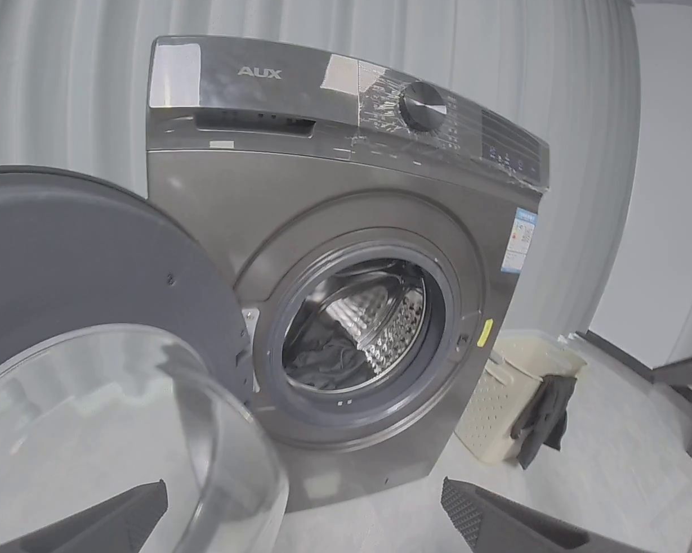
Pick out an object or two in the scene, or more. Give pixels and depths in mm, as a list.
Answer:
- basket (494, 400): 769 mm

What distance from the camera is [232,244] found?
0.316m

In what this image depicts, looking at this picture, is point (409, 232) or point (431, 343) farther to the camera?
point (431, 343)

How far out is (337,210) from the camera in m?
0.360

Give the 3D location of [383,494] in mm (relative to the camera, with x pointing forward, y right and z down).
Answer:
(634, 117, 558)

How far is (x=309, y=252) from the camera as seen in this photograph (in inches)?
14.39

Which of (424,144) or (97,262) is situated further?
(424,144)

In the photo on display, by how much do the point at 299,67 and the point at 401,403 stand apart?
0.540 metres

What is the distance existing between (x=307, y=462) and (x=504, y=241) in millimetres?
531

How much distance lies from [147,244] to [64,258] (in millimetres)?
57

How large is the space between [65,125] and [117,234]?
806 mm

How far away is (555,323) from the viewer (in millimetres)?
1782

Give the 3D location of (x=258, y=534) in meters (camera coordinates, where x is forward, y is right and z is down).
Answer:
(0.208, -0.079, 0.251)

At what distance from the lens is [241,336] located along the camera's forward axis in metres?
0.295

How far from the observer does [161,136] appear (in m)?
0.252

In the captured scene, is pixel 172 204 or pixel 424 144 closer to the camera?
pixel 172 204

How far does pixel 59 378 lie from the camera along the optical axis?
0.326ft

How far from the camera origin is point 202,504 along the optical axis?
241 mm
